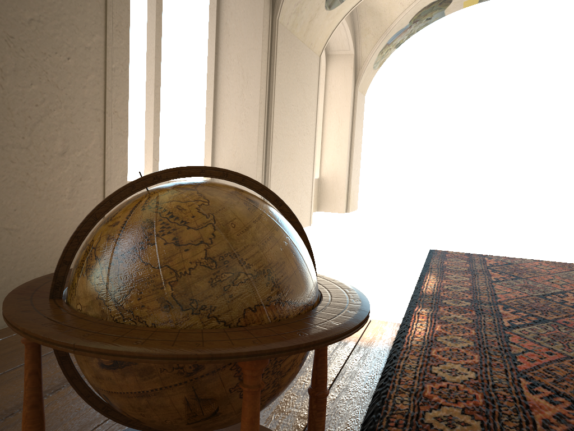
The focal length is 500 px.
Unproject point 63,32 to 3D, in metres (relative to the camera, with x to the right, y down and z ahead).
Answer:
(-2.01, -1.73, 4.47)

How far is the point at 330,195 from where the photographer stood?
666 inches

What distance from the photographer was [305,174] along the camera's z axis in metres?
12.0

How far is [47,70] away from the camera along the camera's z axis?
4342mm

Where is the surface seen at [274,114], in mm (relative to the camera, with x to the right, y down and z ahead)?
(-234, -2147, 9652)

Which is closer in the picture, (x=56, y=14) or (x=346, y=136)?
(x=56, y=14)

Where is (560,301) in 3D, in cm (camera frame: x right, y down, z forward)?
(330, 91, 600)

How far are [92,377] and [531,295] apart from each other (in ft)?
19.5

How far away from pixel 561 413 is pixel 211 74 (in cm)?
800

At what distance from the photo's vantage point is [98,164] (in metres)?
5.06

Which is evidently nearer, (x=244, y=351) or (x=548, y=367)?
(x=244, y=351)

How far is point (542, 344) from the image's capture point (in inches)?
173

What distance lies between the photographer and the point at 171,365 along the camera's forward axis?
56.4 inches

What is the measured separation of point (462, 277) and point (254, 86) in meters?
4.94

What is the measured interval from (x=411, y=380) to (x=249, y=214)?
236 centimetres

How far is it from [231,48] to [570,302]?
692cm

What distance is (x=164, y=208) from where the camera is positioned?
5.17ft

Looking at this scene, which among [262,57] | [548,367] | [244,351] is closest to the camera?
[244,351]

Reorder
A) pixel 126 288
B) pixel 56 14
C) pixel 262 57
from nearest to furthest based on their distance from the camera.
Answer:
pixel 126 288, pixel 56 14, pixel 262 57

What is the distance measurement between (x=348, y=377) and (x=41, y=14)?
12.7 ft

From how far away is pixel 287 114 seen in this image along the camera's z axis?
10364 mm

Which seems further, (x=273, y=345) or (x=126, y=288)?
(x=126, y=288)

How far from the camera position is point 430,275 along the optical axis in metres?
7.09
